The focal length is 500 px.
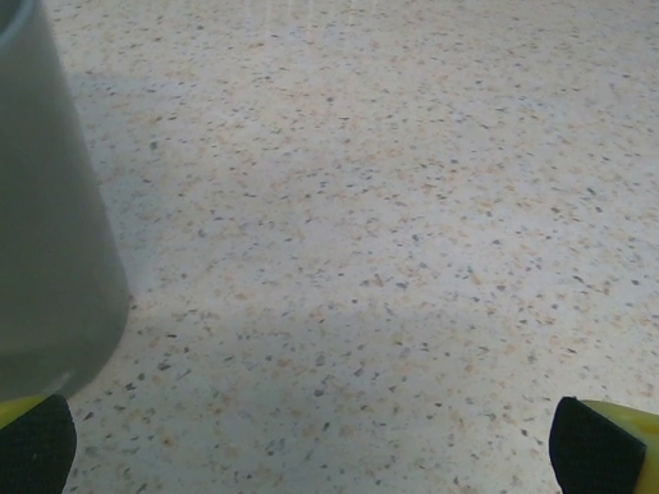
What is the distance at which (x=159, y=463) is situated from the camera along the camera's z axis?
0.149 meters

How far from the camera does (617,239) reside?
0.754 ft

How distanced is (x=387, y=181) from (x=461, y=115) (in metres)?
0.070

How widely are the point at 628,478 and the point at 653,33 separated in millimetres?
379

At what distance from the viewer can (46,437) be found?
8.4 centimetres

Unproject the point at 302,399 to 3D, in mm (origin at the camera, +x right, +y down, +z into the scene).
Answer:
(-9, 51, 167)

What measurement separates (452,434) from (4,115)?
153 millimetres

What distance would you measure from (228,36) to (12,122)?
0.753 ft

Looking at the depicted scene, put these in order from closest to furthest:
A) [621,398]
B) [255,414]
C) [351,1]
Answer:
[255,414], [621,398], [351,1]

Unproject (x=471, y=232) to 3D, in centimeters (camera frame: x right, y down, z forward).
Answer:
(6.2, -0.6, 22.1)

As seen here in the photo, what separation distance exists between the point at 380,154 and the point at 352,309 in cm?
8.9

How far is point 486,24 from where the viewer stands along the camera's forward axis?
335mm

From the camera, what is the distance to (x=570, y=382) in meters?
0.184

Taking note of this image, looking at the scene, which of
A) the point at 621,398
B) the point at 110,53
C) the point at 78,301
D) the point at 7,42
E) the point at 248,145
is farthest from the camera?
the point at 110,53

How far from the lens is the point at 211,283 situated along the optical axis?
0.619ft

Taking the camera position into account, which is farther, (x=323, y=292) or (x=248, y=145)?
(x=248, y=145)

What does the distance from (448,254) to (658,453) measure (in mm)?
140

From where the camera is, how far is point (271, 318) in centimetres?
18.4

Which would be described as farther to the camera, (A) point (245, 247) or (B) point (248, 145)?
(B) point (248, 145)

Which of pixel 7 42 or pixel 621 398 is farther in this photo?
pixel 621 398

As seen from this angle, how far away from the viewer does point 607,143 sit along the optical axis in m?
0.272

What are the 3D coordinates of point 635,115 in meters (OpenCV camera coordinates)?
(0.175, -0.075, 0.292)

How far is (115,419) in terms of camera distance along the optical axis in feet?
0.506
